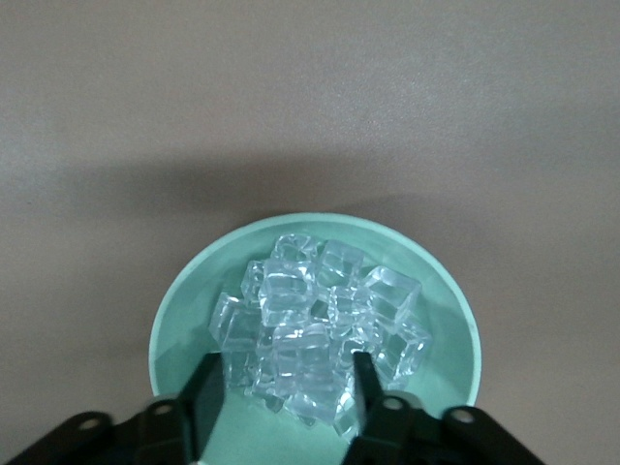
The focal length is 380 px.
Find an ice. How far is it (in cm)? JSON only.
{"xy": [287, 295], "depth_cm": 17.7}
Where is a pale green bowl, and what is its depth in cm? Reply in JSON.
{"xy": [253, 436], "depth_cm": 18.6}
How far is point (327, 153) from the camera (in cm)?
18.3
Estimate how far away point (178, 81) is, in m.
0.177
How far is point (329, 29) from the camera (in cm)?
17.0
